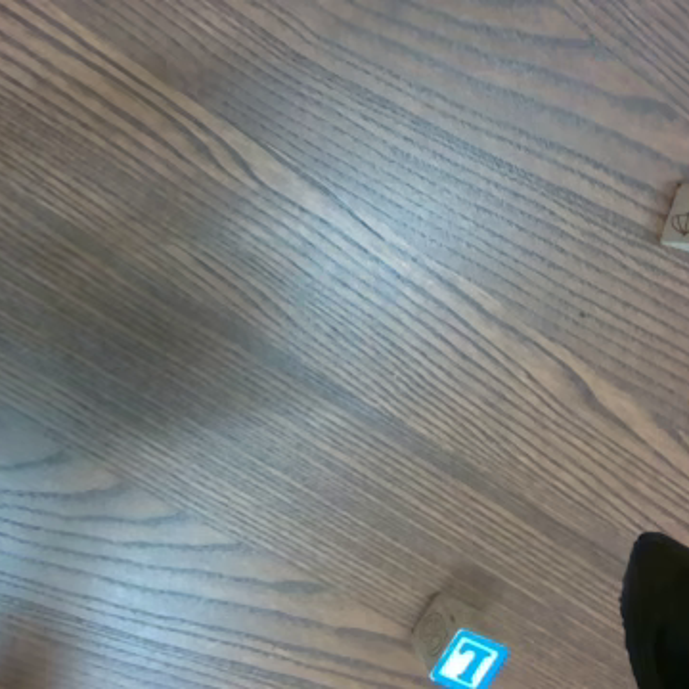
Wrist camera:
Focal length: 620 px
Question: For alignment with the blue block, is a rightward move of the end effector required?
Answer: Yes

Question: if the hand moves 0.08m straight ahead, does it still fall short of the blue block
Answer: Yes

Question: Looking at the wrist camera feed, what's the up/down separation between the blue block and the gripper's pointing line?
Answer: 0.192m down

